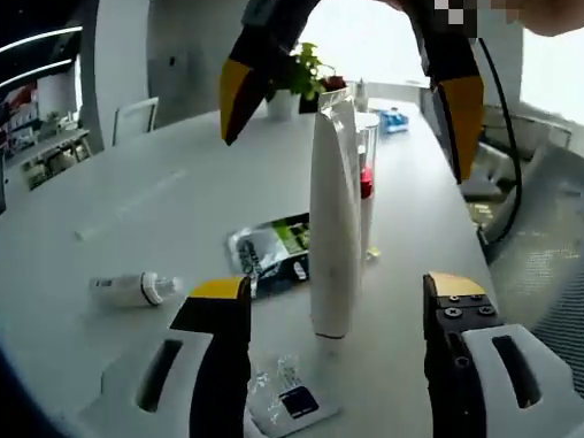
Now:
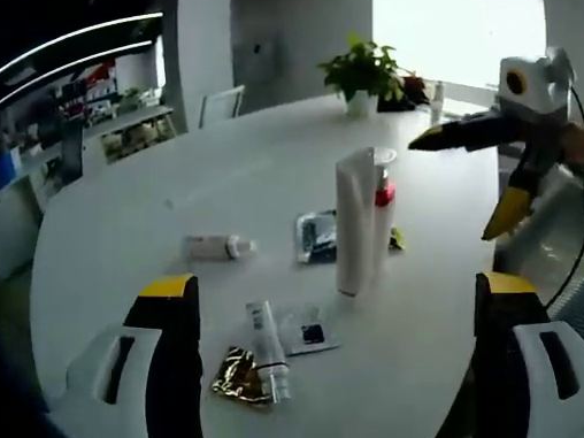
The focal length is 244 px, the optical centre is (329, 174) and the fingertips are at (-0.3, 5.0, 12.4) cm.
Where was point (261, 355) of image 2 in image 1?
out of view
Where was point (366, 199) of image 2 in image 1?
[354, 186]
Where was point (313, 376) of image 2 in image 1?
out of view
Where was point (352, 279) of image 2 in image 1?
[338, 313]
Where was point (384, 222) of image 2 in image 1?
[365, 223]
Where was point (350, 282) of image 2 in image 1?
[335, 317]
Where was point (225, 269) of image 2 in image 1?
[146, 322]
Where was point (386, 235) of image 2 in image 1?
[368, 243]
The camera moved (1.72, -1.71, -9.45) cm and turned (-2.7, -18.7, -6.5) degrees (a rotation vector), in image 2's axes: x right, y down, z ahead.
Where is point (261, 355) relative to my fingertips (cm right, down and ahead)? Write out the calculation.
Same point in image 1: out of view, so can't triangulate
Estimated depth ≈ 17.1 cm
Right of the camera ≈ -6.2 cm
Down from the camera ≈ 16.6 cm
From the fingertips = (right, down, depth) − fingertips = (-6.2, 16.6, 17.1) − (-0.3, 5.0, 12.4) = (-5.9, 11.6, 4.7) cm
If I closed now, would that point be between the fingertips? no
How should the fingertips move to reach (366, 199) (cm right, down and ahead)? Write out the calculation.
Same point in image 1: (354, 186)
Lens distortion: small
Without the rotation = (354, 186) rotated by (2.7, 18.7, 6.5) degrees = (439, 183)
Disparity in x = 439 − 366 = 73 px
Pixels from centre = 439 − 329 = 110 px
Depth = (focal length × move right − pixels from centre × move ahead) / disparity = (244 × 1.72 − 110 × (-9.45)) / 73 = (419.68 − (-1039.5)) / 73 = 1459.18 / 73 = 20.0 cm
Right of the camera = (x − centre x) × depth / focal length = (366 − 329) × 20.0 / 244 = 3.0 cm
Down from the camera = (y − centre y) × depth / focal length = (199 − 174) × 20.0 / 244 = 2.0 cm
From the fingertips = (right, down, depth) − fingertips = (3.0, 2.0, 20.0) − (-0.3, 5.0, 12.4) = (3.3, -3.0, 7.6) cm
If I closed now, would that point be between the fingertips? no
